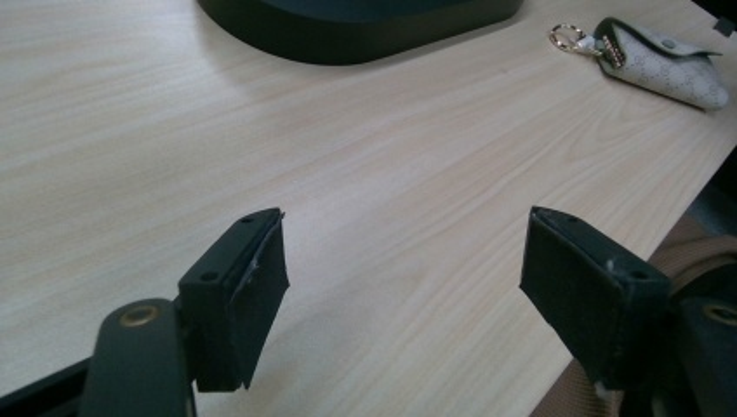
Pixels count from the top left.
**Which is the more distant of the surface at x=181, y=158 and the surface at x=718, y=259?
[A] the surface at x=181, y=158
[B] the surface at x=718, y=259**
B

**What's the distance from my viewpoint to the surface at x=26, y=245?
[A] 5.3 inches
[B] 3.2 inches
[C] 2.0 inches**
A

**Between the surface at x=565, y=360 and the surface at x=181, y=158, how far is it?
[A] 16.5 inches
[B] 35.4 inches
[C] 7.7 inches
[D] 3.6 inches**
C

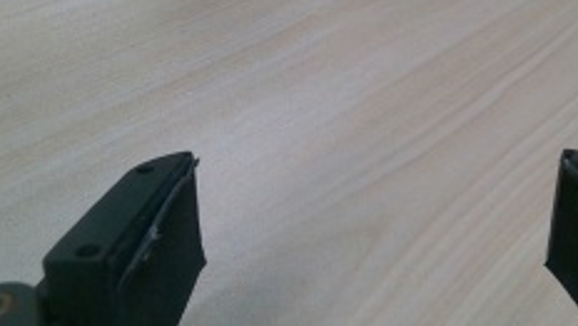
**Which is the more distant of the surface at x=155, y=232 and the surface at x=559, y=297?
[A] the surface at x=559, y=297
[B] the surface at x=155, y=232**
A

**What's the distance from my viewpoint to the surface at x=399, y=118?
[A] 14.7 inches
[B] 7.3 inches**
B

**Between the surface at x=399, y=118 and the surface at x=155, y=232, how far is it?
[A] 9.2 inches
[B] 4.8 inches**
B

